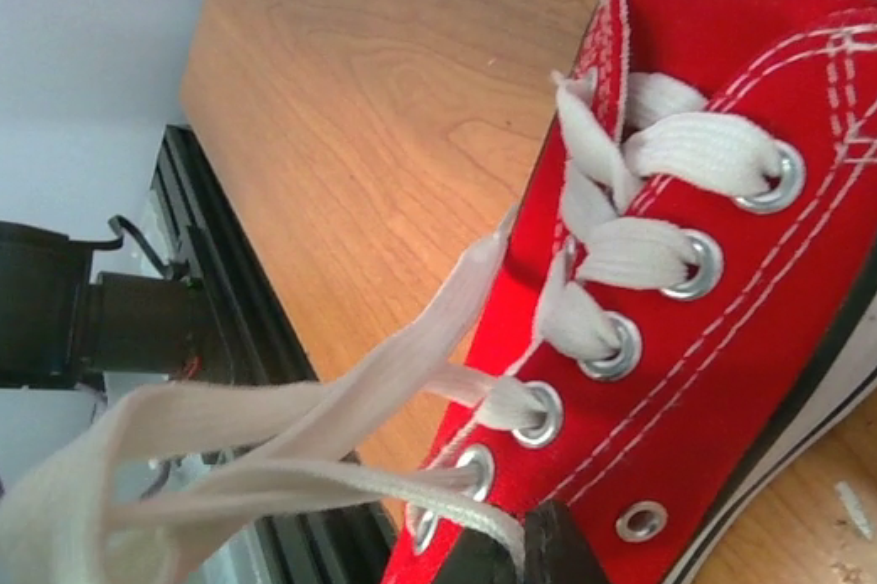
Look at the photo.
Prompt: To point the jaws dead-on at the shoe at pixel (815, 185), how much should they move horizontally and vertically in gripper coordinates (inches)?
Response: The gripper should go 1.5 inches right and 1.9 inches up.

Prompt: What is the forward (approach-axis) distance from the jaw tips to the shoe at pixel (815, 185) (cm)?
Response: 1.3 centimeters.

